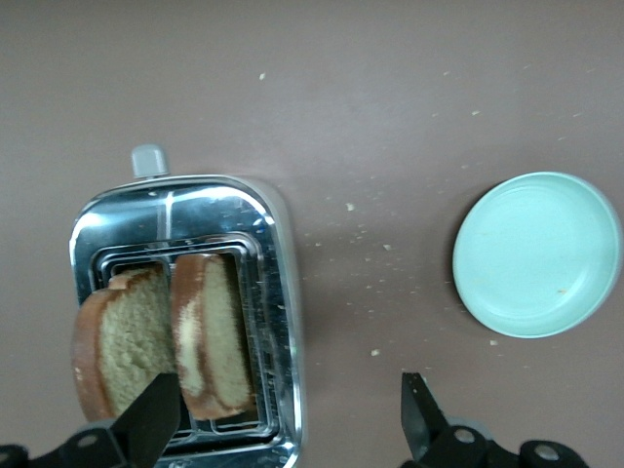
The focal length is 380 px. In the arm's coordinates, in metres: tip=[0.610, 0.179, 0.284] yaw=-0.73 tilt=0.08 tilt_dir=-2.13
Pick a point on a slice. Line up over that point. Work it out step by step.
Slice: pixel (207, 316)
Where the gripper would land: (303, 250)
Gap right in the image ≈ -0.059 m
Gap up in the image ≈ -0.002 m
Image right, in the arm's axes = (cos(yaw), sin(yaw)) = (cos(-0.73), sin(-0.73)) = (0.745, -0.667)
Image up, in the arm's axes = (-sin(yaw), cos(yaw)) = (0.667, 0.745)
Move = gap right × image right + gap up × image up = -0.059 × (0.745, -0.667) + (-0.002) × (0.667, 0.745) = (-0.045, 0.038) m
New position = tip + move = (0.610, 0.179) + (-0.045, 0.038) = (0.565, 0.217) m
Distance to move = √((-0.045)² + 0.038²) = 0.059 m
Lined up to begin with (within 0.02 m)? 0.059 ≥ 0.02, so no
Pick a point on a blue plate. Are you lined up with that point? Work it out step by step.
Blue plate: pixel (538, 253)
Where the gripper would land: (303, 250)
Gap right in the image ≈ 0.286 m
Gap up in the image ≈ -0.011 m
Image right, in the arm's axes = (cos(yaw), sin(yaw)) = (cos(-0.73), sin(-0.73)) = (0.745, -0.667)
Image up, in the arm's axes = (-sin(yaw), cos(yaw)) = (0.667, 0.745)
Move = gap right × image right + gap up × image up = 0.286 × (0.745, -0.667) + (-0.011) × (0.667, 0.745) = (0.206, -0.199) m
New position = tip + move = (0.610, 0.179) + (0.206, -0.199) = (0.816, -0.020) m
Distance to move = √(0.206² + (-0.199)²) = 0.286 m
Lined up (within 0.02 m)? 0.286 ≥ 0.02, so no
